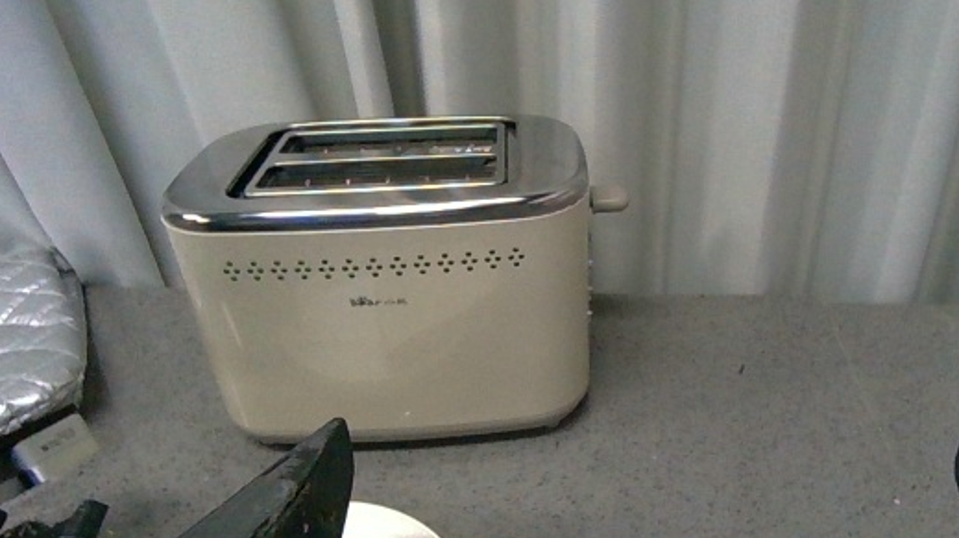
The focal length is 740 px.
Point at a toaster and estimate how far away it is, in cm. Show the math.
Location: (387, 272)
Edge pixels: (187, 289), (587, 270)
Size in pixels = sqrt((587 - 187)**2 + (289 - 270)**2) = 400 px
Physical size ~ 23.9 cm
Depth = focal length * physical size / size in pixels = 740 * 23.9 / 400 = 44.2 cm
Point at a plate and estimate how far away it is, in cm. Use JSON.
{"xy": [376, 527], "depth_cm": 42.9}
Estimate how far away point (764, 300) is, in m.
0.663
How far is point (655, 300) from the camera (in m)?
0.665
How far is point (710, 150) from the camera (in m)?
0.633
